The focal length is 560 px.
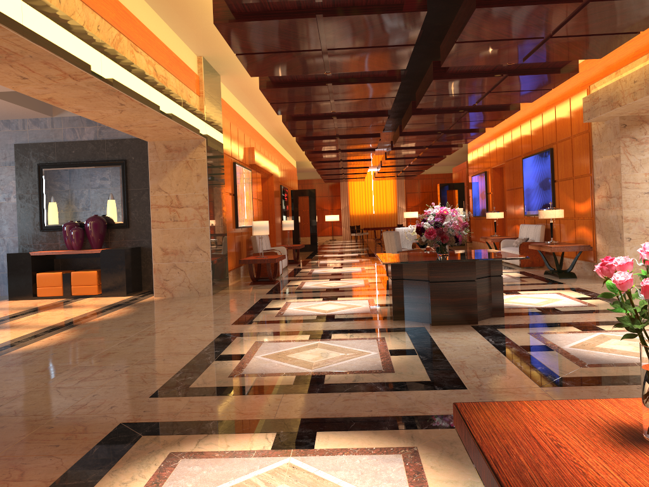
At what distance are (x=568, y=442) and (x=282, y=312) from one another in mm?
6104

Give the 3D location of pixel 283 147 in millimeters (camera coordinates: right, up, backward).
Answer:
(-1620, 2914, -22252)

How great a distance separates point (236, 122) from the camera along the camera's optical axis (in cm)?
1291

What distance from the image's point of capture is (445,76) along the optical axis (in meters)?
8.47

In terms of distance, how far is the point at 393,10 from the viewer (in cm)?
563

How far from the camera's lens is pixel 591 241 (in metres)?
10.3

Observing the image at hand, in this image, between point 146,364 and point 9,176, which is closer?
point 146,364

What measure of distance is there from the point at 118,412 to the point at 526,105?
12542 millimetres

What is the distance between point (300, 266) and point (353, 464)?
12.7 meters

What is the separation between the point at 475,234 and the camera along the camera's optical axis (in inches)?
782

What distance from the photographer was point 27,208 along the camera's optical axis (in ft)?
36.2

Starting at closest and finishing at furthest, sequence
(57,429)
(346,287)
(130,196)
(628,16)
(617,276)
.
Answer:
(617,276) → (57,429) → (628,16) → (346,287) → (130,196)

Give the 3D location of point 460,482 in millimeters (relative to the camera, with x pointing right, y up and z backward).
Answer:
(629, -1208, -2599)

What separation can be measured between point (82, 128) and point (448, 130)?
27.9 feet

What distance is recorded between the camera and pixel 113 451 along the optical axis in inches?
123

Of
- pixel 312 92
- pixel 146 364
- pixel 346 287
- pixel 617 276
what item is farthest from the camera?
pixel 346 287

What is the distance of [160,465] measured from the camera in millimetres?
2909

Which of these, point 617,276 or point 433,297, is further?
point 433,297

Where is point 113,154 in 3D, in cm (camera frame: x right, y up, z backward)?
(-412, 130, -1094)

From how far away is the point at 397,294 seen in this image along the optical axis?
672 cm

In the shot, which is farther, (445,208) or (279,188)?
(279,188)

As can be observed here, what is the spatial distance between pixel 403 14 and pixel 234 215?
7.31 metres

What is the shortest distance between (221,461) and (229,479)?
0.75 feet
